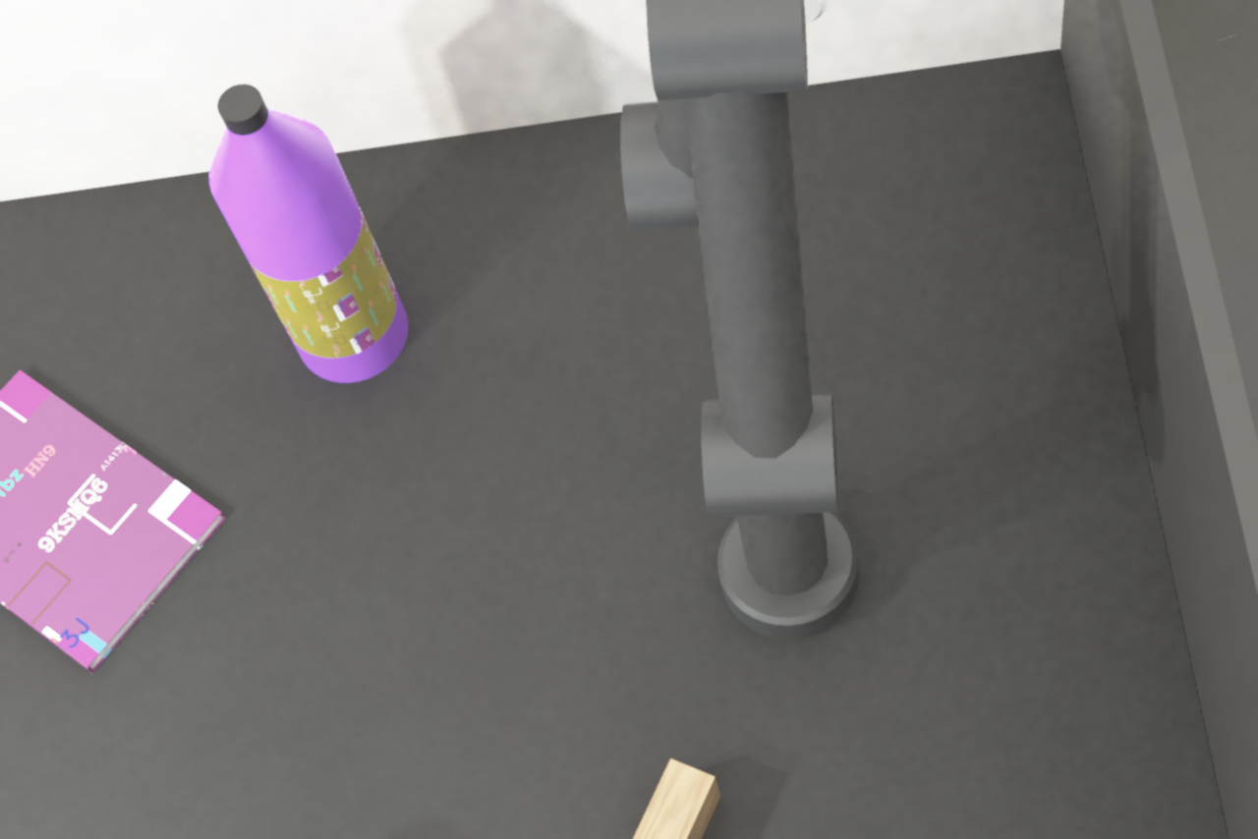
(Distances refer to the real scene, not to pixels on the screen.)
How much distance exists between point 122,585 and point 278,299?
244 millimetres

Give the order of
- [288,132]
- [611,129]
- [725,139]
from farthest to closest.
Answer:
[611,129] > [288,132] > [725,139]

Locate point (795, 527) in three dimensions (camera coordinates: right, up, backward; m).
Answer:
(0.108, -0.070, -1.439)

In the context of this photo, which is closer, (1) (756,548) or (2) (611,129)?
(1) (756,548)

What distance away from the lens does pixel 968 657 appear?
1537 mm

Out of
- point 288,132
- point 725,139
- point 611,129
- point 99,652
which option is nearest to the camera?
point 725,139

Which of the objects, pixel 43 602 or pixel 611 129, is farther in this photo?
pixel 611 129

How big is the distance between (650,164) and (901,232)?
18.41 inches

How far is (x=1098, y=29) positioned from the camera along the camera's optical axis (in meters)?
1.55

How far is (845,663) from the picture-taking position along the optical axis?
1547mm

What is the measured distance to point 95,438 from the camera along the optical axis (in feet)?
5.55

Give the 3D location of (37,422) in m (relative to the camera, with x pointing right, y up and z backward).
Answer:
(-0.456, -0.003, -1.705)

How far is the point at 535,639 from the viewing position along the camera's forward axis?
158.5 cm

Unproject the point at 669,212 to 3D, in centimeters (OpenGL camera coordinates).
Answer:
(2.4, 12.1, -128.9)

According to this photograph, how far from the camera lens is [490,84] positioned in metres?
1.74

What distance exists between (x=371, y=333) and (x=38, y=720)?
1.218 feet

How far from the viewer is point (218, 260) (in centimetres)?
176.6

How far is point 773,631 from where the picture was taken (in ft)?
5.07

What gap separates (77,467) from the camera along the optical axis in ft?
5.52

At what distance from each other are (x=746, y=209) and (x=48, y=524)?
68.4 centimetres

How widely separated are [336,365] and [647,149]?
0.48 metres

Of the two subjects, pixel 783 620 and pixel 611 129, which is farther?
pixel 611 129

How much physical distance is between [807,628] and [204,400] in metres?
0.51
